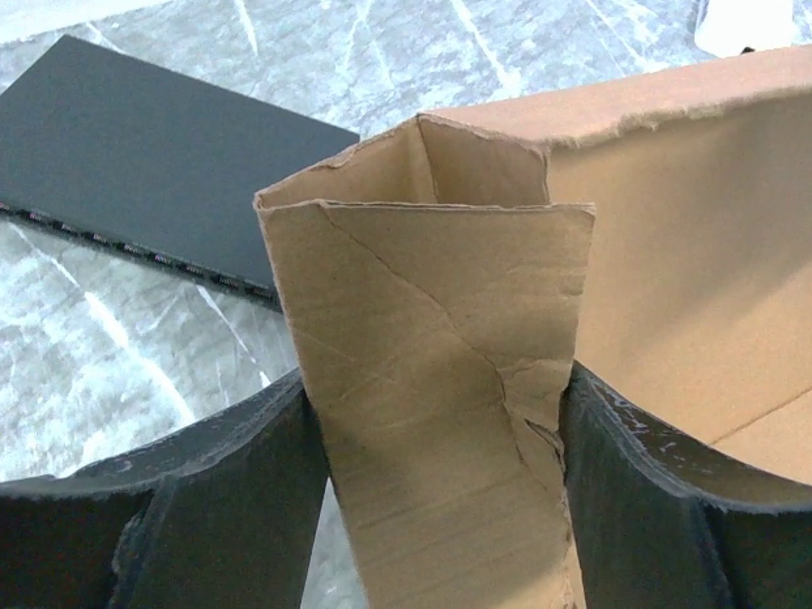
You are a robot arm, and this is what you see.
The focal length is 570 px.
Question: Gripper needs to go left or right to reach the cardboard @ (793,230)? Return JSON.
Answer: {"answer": "right"}

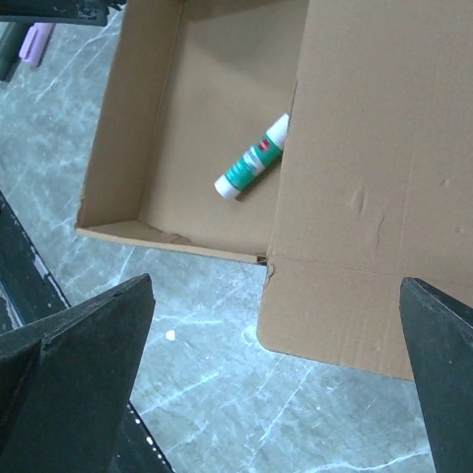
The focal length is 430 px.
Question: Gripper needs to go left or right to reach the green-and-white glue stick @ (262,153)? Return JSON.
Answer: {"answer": "left"}

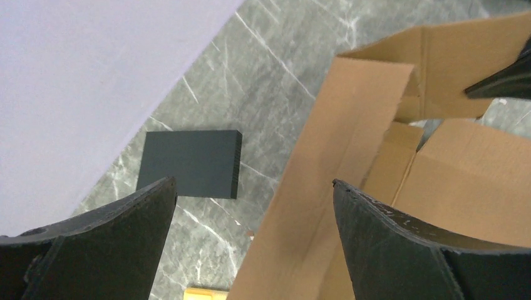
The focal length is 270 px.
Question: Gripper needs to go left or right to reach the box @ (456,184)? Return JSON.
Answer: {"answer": "right"}

